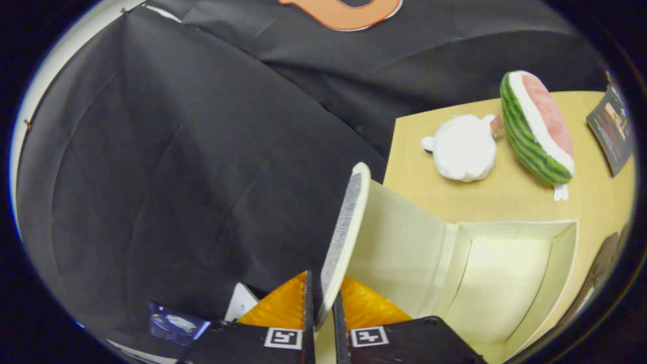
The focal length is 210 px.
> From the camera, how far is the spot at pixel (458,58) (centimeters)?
The depth is 42.1 centimeters.
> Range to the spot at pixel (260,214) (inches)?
33.2 inches or so.
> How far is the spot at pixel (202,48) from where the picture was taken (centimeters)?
Roughly 55.4 centimeters.
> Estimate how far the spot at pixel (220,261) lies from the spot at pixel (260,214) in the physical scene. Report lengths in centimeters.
That's roughly 32.3 centimeters.
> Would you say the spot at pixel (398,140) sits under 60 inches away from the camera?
Yes
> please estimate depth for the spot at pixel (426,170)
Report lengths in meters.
It's roughly 0.525 meters from the lens.
